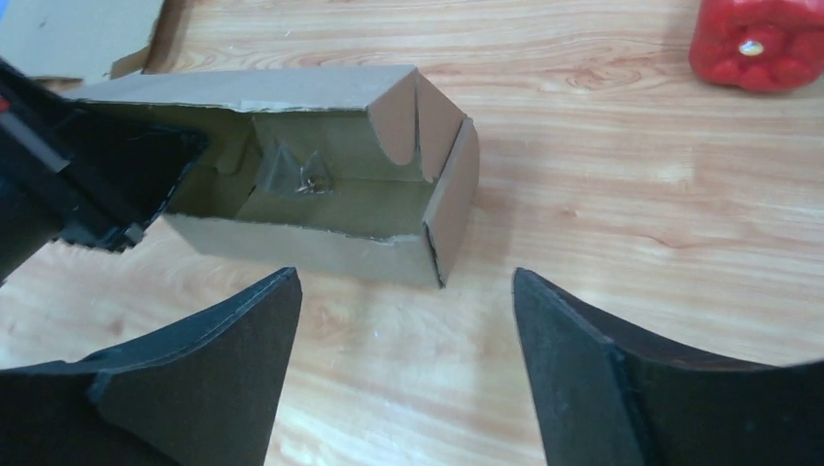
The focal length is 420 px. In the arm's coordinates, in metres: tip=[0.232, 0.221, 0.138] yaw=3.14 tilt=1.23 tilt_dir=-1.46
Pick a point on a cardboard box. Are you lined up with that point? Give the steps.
Cardboard box: at (330, 184)
Going straight down, the gripper lands at: (462, 321)
Gap right in the picture ≈ -0.088 m
Gap up in the picture ≈ 0.099 m
Picture right, in the arm's axes = (cos(yaw), sin(yaw)) = (cos(3.14), sin(3.14)) = (-1.000, 0.002)
Picture up, in the arm's axes = (-sin(yaw), cos(yaw)) = (-0.002, -1.000)
Move = gap right × picture right + gap up × picture up = -0.088 × (-1.000, 0.002) + 0.099 × (-0.002, -1.000) = (0.088, -0.099) m
New position = tip + move = (0.232, 0.221) + (0.088, -0.099) = (0.320, 0.122) m
Length of the move = √(0.088² + (-0.099)²) = 0.132 m
Lined up (within 0.02 m)? 0.132 ≥ 0.02, so no
